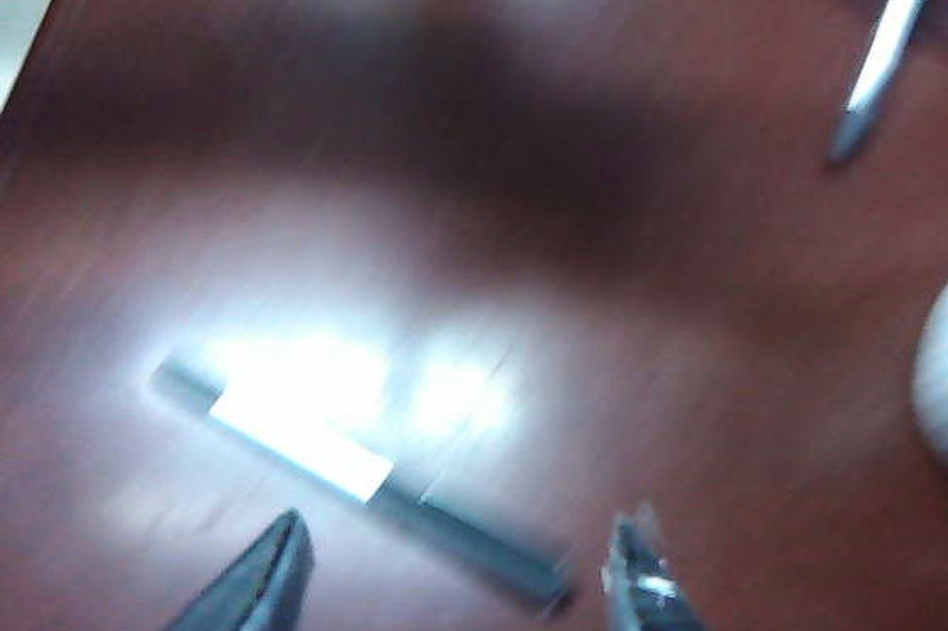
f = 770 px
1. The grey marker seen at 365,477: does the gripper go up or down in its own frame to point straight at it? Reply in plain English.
The gripper should go down.
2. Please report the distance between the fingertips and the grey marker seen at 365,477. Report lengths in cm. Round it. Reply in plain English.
Estimated at 13 centimeters.
